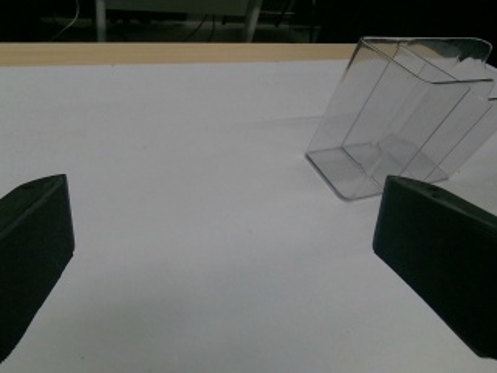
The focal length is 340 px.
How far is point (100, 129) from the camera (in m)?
0.275
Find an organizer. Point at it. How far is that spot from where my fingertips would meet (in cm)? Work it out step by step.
Where the fingertips would meet: pixel (232, 192), depth ≈ 11.2 cm
Organizer: pixel (423, 101), depth ≈ 19.8 cm
Forward = object depth - fingertip depth = 19.8 - 11.2 = 8.6 cm
Right of the fingertips ≈ 12.1 cm
Down from the fingertips ≈ -5.2 cm
Distance = √(forward² + right² + down²) = √(8.6² + 12.1² + (-5.2)²) = 15.7 cm
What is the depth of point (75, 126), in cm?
27.2
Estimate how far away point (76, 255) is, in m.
0.194
